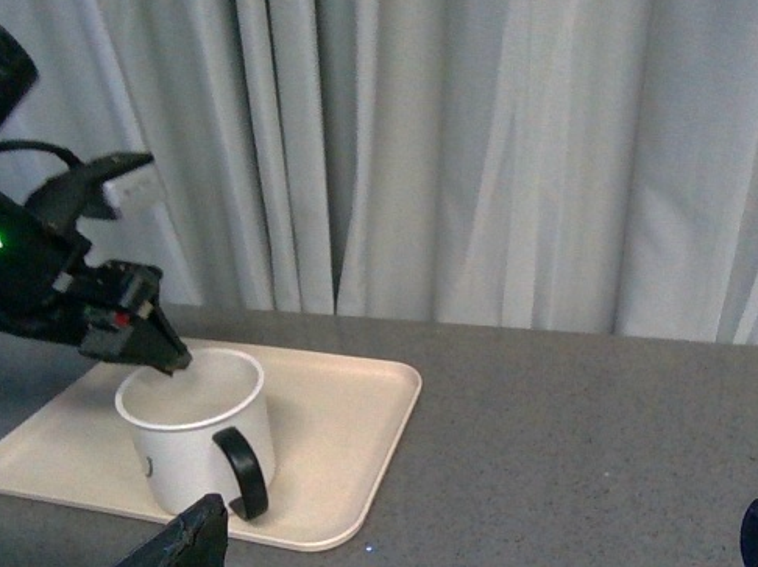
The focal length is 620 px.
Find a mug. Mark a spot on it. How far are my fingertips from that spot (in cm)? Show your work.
Where the fingertips would meet: pixel (483, 516), depth ≈ 10.0 cm
Mug: pixel (189, 438), depth ≈ 38.9 cm
Ahead = object depth - fingertip depth = 38.9 - 10.0 = 28.9 cm
Right of the fingertips ≈ -16.2 cm
Down from the fingertips ≈ 1.6 cm
Total distance = √(ahead² + right² + down²) = √(28.9² + (-16.2)² + 1.6²) = 33.2 cm
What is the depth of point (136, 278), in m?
0.381
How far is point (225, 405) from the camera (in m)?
0.475
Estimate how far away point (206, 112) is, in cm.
59.8
